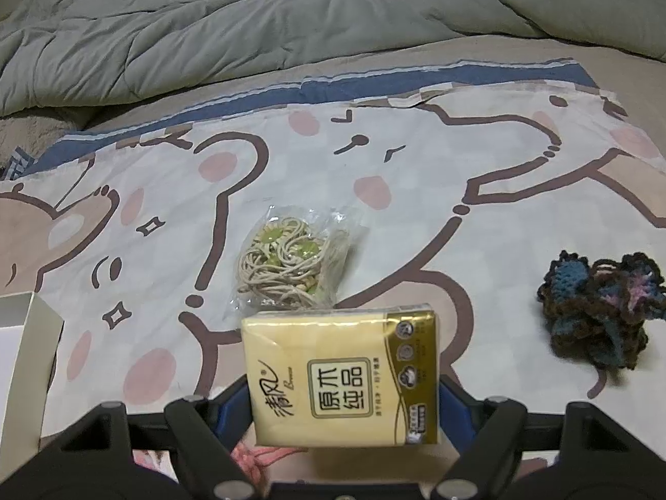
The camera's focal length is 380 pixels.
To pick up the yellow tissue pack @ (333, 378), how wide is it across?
62 mm
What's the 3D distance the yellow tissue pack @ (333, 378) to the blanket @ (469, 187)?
247 mm
